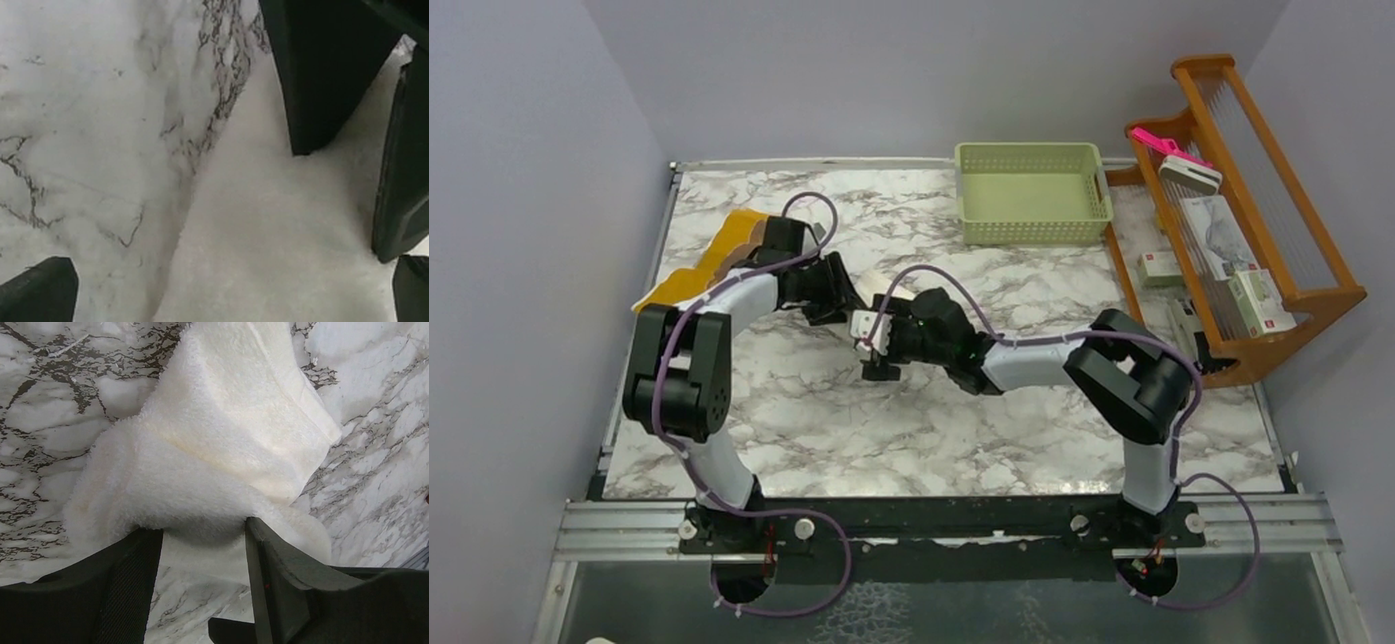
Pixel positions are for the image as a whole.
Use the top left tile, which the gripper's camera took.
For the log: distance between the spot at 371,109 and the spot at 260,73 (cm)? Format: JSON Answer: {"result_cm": 4.7}
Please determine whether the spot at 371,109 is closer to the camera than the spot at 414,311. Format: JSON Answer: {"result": false}
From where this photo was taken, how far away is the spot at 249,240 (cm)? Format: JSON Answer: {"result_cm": 20.6}
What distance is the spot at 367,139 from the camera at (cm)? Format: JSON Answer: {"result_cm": 22.4}
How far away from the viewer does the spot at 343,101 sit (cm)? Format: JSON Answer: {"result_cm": 19.6}
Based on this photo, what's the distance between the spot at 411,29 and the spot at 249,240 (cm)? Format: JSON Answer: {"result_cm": 10.9}
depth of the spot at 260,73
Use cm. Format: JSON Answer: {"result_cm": 24.0}
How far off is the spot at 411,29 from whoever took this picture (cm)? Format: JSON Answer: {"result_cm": 11.4}
